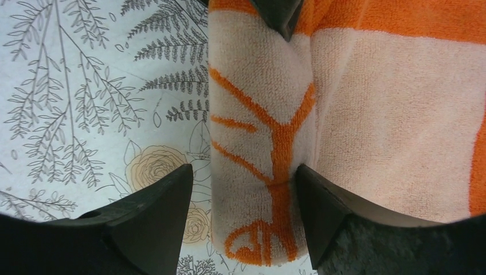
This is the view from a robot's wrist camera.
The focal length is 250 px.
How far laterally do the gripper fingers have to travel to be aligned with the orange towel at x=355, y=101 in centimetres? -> right by 6.9 cm
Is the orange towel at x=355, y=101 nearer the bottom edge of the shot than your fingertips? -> no
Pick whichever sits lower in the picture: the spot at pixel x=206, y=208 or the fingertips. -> the spot at pixel x=206, y=208
